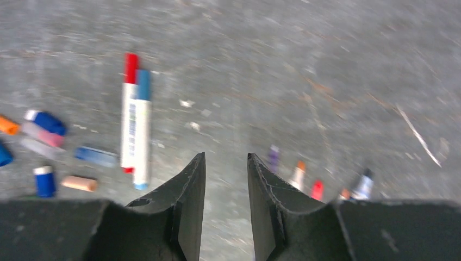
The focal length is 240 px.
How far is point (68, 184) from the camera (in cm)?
24.8
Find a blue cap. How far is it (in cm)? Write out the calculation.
Location: (143, 73)
Edge pixels: (142, 69), (143, 99)
Apparent span = √((143 - 142)² + (99 - 69)²) = 30 px
Real span ≈ 3.1 cm
Distance from the camera = focal length × real span / apparent span = 240 × 3.1 / 30 = 24.8 cm
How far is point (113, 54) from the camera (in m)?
0.247
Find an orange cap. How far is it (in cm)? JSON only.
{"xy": [13, 127], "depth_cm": 25.6}
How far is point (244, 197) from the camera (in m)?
0.242
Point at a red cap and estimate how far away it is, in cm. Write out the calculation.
Location: (131, 60)
Edge pixels: (130, 83), (132, 53)
Apparent span = √((132 - 130)² + (83 - 53)²) = 30 px
Real span ≈ 3.2 cm
Distance from the camera = focal length × real span / apparent span = 240 × 3.2 / 30 = 25.6 cm
